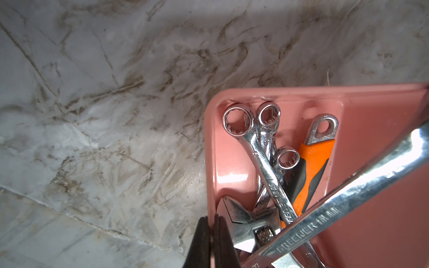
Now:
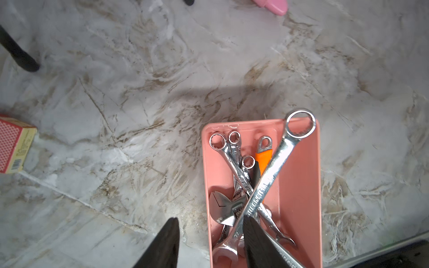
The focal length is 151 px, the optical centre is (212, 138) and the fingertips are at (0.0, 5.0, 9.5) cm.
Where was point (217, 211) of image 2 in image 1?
[229, 227]
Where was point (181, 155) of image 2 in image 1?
[175, 140]
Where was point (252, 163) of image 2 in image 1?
[294, 161]
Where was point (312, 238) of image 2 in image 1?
out of view
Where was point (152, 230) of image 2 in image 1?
[137, 237]
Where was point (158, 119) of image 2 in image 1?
[133, 76]
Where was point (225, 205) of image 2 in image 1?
[242, 222]
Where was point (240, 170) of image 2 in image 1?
[271, 171]
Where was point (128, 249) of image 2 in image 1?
[107, 256]
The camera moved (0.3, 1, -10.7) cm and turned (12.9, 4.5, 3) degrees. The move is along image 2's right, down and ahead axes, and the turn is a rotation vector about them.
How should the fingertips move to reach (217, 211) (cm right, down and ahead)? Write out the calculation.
Same point in image 1: (229, 227)
Lens distortion: small
Corrected for the turn = (229, 227) rotated by (-12.9, -4.5, -3) degrees = (225, 279)
Parallax in y = 279 - 211 = 68 px
Pixels from centre = 279 - 138 = 141 px
Depth = (focal length * move down - pixels from centre * move ahead) / parallax = (151 * 1 - 141 * (-10.7)) / 68 = (151 - (-1508.7)) / 68 = 1659.7 / 68 = 24.4 cm
Right of the camera ≈ 0.9 cm
Down from the camera ≈ 11.0 cm
Offset = (right, down, depth) - fingertips = (0.9, 11.0, 24.4) - (0.0, 5.0, 9.5) = (0.9, 6.0, 14.9) cm
Between the fingers? no
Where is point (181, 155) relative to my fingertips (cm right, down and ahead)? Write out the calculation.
Same point in image 1: (175, 140)
Lens distortion: small
Corrected for the turn = (175, 140) rotated by (-12.9, -4.5, -3) degrees = (162, 178)
Parallax in y = 178 - 155 = 23 px
Pixels from centre = 178 - 138 = 40 px
Depth = (focal length * move down - pixels from centre * move ahead) / parallax = (151 * 1 - 40 * (-10.7)) / 23 = (151 - (-428)) / 23 = 579 / 23 = 25.2 cm
Right of the camera ≈ -5.1 cm
Down from the camera ≈ 2.7 cm
Offset = (right, down, depth) - fingertips = (-5.1, 2.7, 25.2) - (0.0, 5.0, 9.5) = (-5.1, -2.3, 15.7) cm
Between the fingers? no
